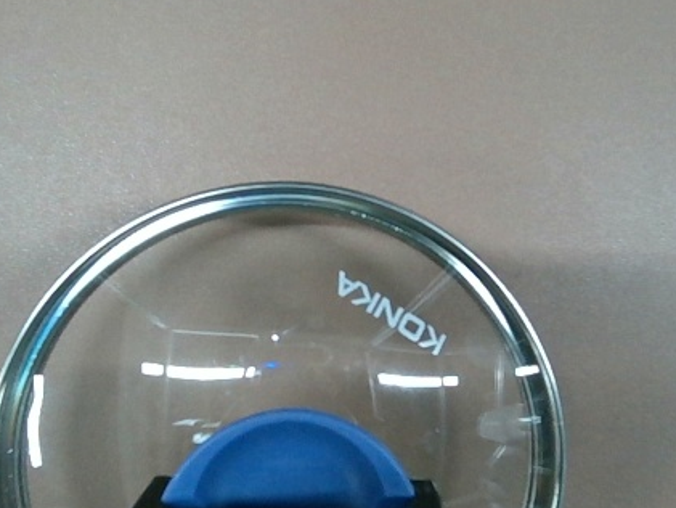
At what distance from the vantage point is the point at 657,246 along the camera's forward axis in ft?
0.768

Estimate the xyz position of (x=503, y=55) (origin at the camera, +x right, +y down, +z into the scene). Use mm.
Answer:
(59, -70, 227)

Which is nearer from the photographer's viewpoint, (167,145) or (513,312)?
(513,312)

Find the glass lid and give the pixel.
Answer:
[455,323]

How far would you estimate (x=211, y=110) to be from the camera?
21.7 centimetres

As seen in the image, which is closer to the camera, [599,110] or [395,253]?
[395,253]

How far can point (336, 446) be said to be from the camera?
138mm

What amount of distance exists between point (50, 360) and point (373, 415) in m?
0.110

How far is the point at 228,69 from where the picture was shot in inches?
8.57

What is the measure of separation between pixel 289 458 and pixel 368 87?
0.136m

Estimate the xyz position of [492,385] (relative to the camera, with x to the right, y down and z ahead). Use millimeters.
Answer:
(52, 44, 207)

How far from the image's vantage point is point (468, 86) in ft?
0.742

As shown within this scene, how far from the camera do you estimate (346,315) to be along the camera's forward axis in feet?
0.686

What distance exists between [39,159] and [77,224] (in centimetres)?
2.5

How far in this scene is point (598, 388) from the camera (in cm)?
23.3

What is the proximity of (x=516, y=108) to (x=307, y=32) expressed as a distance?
79 mm

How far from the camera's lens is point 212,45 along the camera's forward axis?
0.217m
